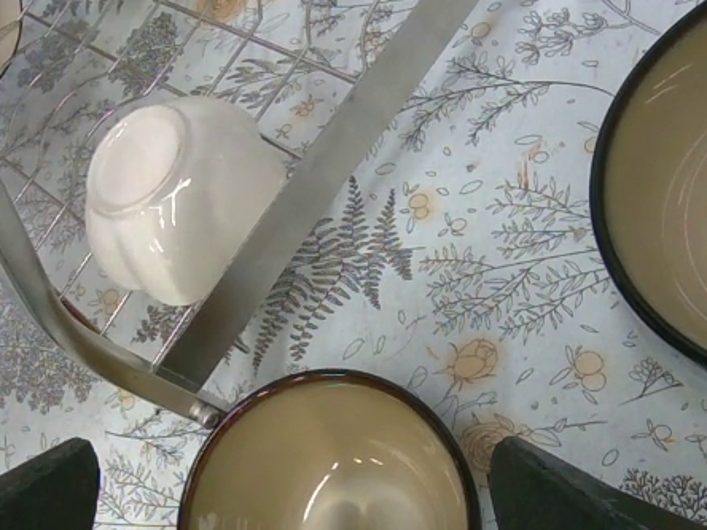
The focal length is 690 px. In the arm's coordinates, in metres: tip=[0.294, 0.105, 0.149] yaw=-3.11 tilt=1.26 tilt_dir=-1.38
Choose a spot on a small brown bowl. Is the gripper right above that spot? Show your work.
Small brown bowl: pixel (330, 521)
Where the gripper would land: (448, 520)
Gap right in the picture ~ -0.053 m
Gap up in the picture ~ 0.005 m
Picture right, in the arm's axes = (cos(yaw), sin(yaw)) = (cos(-3.11), sin(-3.11)) = (-1.000, -0.032)
Picture up, in the arm's axes = (-sin(yaw), cos(yaw)) = (0.032, -1.000)
Move = gap right * picture right + gap up * picture up = -0.053 * (-1.000, -0.032) + 0.005 * (0.032, -1.000) = (0.053, -0.003) m
New position = tip + move = (0.294, 0.105) + (0.053, -0.003) = (0.347, 0.102) m
Length of the move = sqrt(0.053**2 + (-0.003)**2) = 0.053 m
Lined up (within 0.02 m)? 0.053 >= 0.02, so no
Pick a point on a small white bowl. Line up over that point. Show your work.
Small white bowl: pixel (183, 169)
Where the gripper would land: (448, 520)
Gap right in the picture ~ -0.078 m
Gap up in the picture ~ 0.136 m
Picture right, in the arm's axes = (cos(yaw), sin(yaw)) = (cos(-3.11), sin(-3.11)) = (-1.000, -0.032)
Picture up, in the arm's axes = (-sin(yaw), cos(yaw)) = (0.032, -1.000)
Move = gap right * picture right + gap up * picture up = -0.078 * (-1.000, -0.032) + 0.136 * (0.032, -1.000) = (0.082, -0.134) m
New position = tip + move = (0.294, 0.105) + (0.082, -0.134) = (0.376, -0.029) m
Length of the move = sqrt(0.082**2 + (-0.134)**2) = 0.157 m
Lined up already (within 0.02 m)? 0.157 >= 0.02, so no
